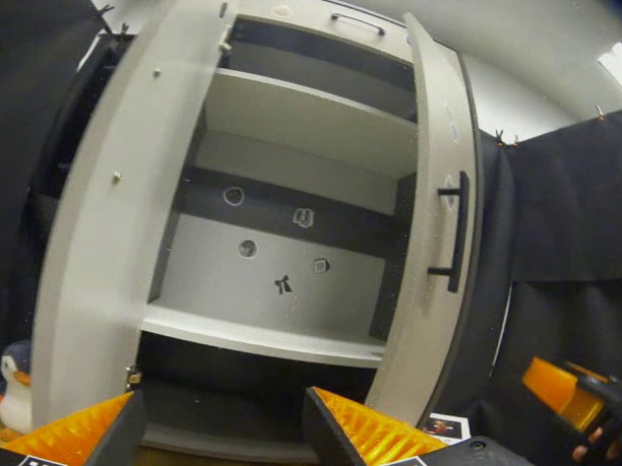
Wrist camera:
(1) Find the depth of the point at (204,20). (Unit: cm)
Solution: 26.3
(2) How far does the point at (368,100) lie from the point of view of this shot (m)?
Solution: 0.685
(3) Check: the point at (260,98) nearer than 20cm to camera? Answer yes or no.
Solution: no
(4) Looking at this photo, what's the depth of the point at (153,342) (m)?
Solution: 0.565
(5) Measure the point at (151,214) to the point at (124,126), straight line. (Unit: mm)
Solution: 141
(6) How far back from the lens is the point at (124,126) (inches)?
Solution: 6.0
